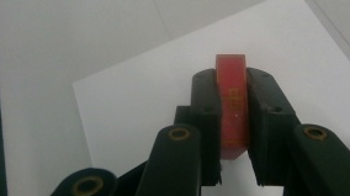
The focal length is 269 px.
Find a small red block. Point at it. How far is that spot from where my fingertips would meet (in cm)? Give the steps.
Where the fingertips would meet: at (227, 91), depth ≈ 11.2 cm
Small red block: at (232, 107), depth ≈ 9.2 cm
Ahead = object depth - fingertip depth = 9.2 - 11.2 = -2.0 cm
Right of the fingertips ≈ 0.0 cm
Down from the fingertips ≈ 0.4 cm
Distance = sqrt(ahead^2 + right^2 + down^2) = sqrt((-2.0)^2 + 0.0^2 + 0.4^2) = 2.0 cm
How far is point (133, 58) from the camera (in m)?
0.161
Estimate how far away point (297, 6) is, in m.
0.165
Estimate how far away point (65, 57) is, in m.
0.166
